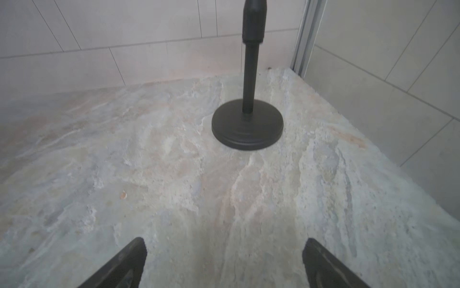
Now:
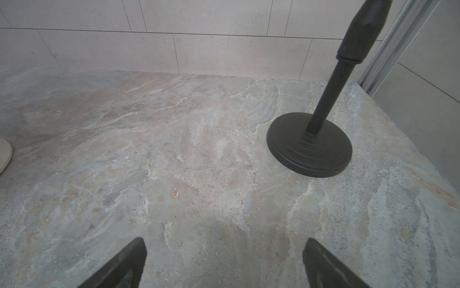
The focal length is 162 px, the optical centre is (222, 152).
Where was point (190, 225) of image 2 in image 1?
[139, 220]
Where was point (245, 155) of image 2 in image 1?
[193, 146]
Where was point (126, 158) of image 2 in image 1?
[69, 175]
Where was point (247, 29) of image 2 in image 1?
[182, 34]
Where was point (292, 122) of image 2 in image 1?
[232, 108]
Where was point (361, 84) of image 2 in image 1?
[293, 68]
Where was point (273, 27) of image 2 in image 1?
[206, 28]
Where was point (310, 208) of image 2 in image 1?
[251, 176]
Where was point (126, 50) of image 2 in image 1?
[61, 70]
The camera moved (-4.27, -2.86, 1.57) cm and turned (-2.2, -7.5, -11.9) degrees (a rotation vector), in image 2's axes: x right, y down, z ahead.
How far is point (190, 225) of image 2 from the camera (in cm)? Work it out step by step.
Match in image 1: (139, 220)
Lens distortion: small, but non-square pixels can throw off triangulation
Depth ≈ 17.2 cm
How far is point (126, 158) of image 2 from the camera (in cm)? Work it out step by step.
Match in image 1: (69, 175)
Lens distortion: small
Without the rotation = (69, 175) rotated by (2.2, 7.5, 11.9) degrees = (104, 140)
Disparity in x = 104 - 126 = -22 px
Pixels from centre = 104 - 222 = -118 px
Depth = (focal length · move right - pixels from centre · move ahead) / disparity = (162 · (-4.27) - (-118) · 1.57) / (-22) = (-691.74 - (-185.26)) / (-22) = -506.48 / (-22) = 23.0 cm
